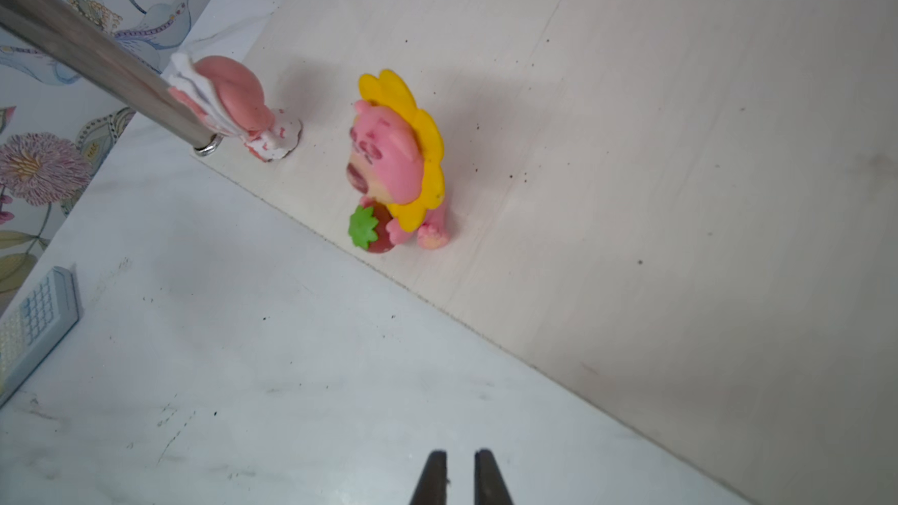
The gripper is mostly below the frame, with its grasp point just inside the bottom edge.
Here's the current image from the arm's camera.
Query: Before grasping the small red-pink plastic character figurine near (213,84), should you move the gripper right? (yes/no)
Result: no
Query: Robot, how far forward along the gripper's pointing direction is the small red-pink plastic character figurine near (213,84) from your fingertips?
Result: Looks like 131 mm.
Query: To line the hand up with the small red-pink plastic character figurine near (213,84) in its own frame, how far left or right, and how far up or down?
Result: It's 126 mm to the left and 92 mm up.
